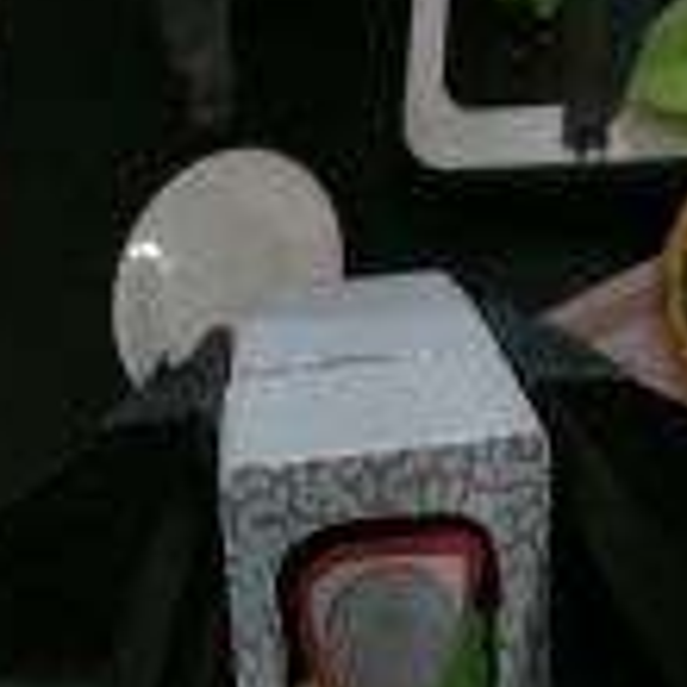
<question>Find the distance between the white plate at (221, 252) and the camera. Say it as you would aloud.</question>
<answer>forty-three centimetres</answer>
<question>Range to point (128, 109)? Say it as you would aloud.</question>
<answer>forty-eight centimetres</answer>
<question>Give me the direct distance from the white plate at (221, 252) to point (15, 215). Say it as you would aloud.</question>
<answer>twelve centimetres</answer>
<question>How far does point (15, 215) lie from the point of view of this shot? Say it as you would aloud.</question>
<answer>forty-seven centimetres</answer>
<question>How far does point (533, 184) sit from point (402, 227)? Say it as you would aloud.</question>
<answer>six centimetres</answer>
